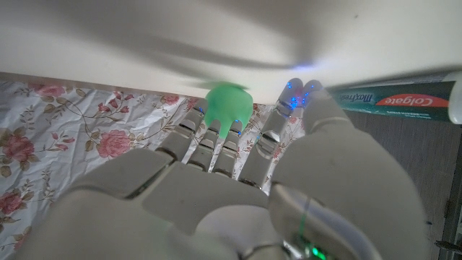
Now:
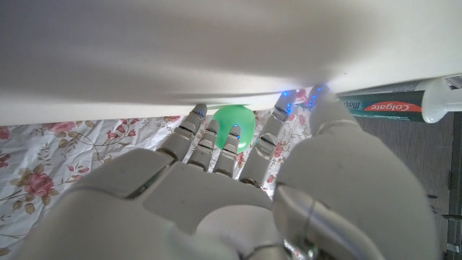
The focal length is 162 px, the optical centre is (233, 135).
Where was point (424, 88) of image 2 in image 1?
[454, 78]
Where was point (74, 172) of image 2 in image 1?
[58, 140]
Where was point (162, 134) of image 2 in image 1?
[156, 116]
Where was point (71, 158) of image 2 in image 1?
[56, 125]
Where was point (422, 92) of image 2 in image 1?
[452, 83]
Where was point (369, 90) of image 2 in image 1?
[385, 81]
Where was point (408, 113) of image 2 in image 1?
[430, 109]
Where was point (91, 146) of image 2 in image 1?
[79, 116]
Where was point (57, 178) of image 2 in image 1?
[39, 144]
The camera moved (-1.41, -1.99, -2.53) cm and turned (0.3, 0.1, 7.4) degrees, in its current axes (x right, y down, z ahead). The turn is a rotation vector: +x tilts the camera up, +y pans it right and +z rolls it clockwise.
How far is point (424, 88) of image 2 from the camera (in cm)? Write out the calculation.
Same point in image 1: (454, 78)
Lens distortion: small
With the camera's turn undone = (454, 78) rotated by (-0.3, -0.1, -7.4) degrees = (444, 51)
Shift in y = 51 - 88 = -37 px
Pixels from centre = 51 - 135 = -84 px
Depth = (focal length · move down - pixels from centre · move ahead) / shift = (162 · (-1.99) - (-84) · (-2.53)) / (-37) = (-322.38 - 212.52) / (-37) = -534.9 / (-37) = 14.5 cm
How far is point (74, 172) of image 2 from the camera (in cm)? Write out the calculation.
Same point in image 1: (58, 140)
Lens distortion: small
With the camera's turn undone = (58, 140) rotated by (-0.3, -0.1, -7.4) degrees = (59, 163)
Shift in x = 59 - 74 = -15 px
Pixels from centre = 59 - 233 = -174 px
Depth = (focal length · move right - pixels from centre · move ahead) / shift = (162 · (-1.41) - (-174) · (-2.53)) / (-15) = (-228.42 - 440.22) / (-15) = -668.64 / (-15) = 44.6 cm
